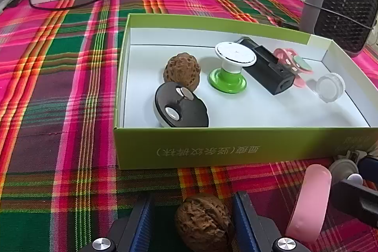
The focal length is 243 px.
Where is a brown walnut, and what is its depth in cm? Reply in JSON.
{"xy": [203, 222], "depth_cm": 10.7}
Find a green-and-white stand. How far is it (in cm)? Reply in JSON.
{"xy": [232, 64], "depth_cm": 17.9}
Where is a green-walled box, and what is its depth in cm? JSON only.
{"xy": [244, 150], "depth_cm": 13.6}
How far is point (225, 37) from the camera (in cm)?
23.2
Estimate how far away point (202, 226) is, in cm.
10.6
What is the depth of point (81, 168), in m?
0.134
